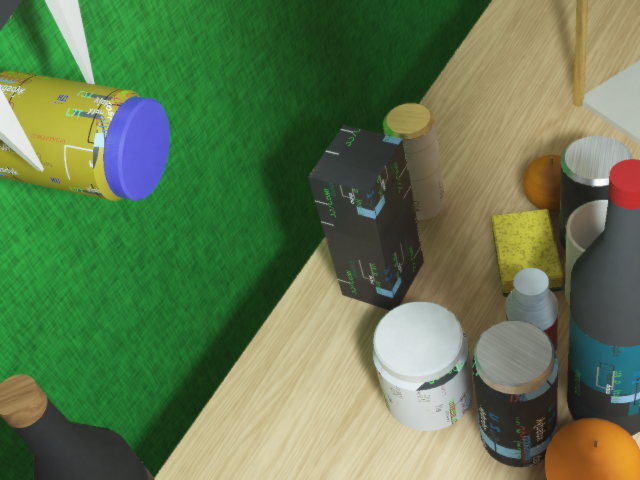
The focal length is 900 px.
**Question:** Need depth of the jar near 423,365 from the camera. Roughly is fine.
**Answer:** 775 millimetres

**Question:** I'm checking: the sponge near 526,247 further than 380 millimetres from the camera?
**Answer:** yes

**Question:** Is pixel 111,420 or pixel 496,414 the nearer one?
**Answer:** pixel 496,414

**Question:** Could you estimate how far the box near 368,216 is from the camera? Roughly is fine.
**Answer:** 827 millimetres

